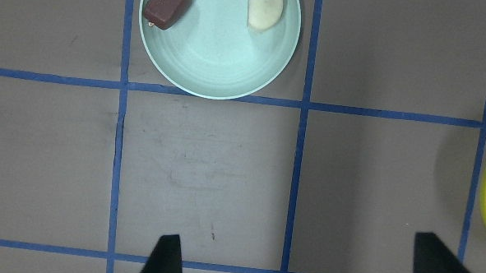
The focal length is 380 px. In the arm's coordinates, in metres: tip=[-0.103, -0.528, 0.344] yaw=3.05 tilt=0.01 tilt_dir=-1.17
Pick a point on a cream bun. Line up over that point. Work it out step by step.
Cream bun: pixel (266, 3)
Where the gripper would land: (275, 122)
Offset right in the image ≈ -0.012 m
Offset up in the image ≈ 0.150 m
Image right, in the arm's axes = (cos(yaw), sin(yaw)) = (cos(3.05), sin(3.05)) = (-0.996, 0.091)
Image up, in the arm's axes = (-sin(yaw), cos(yaw)) = (-0.091, -0.996)
Move = offset right × image right + offset up × image up = -0.012 × (-0.996, 0.091) + 0.150 × (-0.091, -0.996) = (-0.002, -0.150) m
Target = tip + move = (-0.103, -0.528) + (-0.002, -0.150) = (-0.105, -0.678) m
Distance to move = √((-0.002)² + (-0.150)²) = 0.150 m
Lined up before moving (within 0.02 m)? 0.150 ≥ 0.02, so no
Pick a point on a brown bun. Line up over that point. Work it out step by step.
Brown bun: pixel (166, 2)
Where the gripper would land: (275, 122)
Offset right in the image ≈ -0.130 m
Offset up in the image ≈ 0.153 m
Image right, in the arm's axes = (cos(yaw), sin(yaw)) = (cos(3.05), sin(3.05)) = (-0.996, 0.091)
Image up, in the arm's axes = (-sin(yaw), cos(yaw)) = (-0.091, -0.996)
Move = offset right × image right + offset up × image up = -0.130 × (-0.996, 0.091) + 0.153 × (-0.091, -0.996) = (0.116, -0.164) m
Target = tip + move = (-0.103, -0.528) + (0.116, -0.164) = (0.013, -0.692) m
Distance to move = √(0.116² + (-0.164)²) = 0.201 m
Lined up before moving (within 0.02 m)? 0.201 ≥ 0.02, so no
